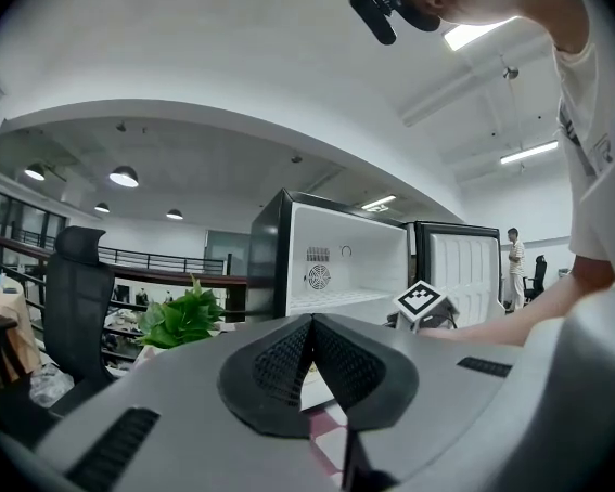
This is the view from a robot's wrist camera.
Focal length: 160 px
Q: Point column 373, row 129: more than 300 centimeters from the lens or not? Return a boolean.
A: false
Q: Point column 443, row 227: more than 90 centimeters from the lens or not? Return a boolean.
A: false
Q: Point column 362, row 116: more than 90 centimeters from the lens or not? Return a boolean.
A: true
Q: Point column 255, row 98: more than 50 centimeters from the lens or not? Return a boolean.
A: true
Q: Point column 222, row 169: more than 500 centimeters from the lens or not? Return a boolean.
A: false
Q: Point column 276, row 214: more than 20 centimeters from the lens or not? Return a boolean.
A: true
